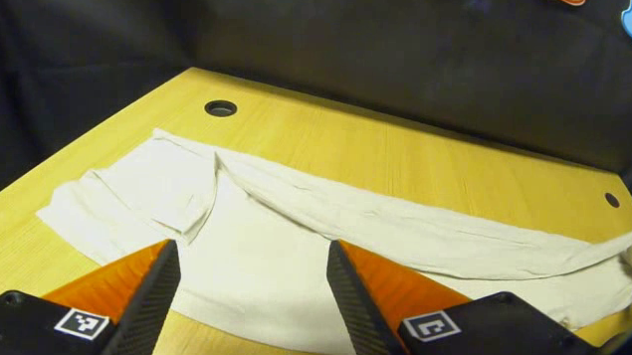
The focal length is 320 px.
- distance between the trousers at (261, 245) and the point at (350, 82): 35.0 cm.
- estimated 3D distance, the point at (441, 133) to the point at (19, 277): 65.7 cm.
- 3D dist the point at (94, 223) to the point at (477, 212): 47.6 cm.
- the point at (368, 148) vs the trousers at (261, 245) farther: The point at (368, 148).
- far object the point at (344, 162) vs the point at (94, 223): The point at (344, 162).
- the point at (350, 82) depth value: 51.6 cm.
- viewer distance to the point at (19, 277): 20.4 cm.
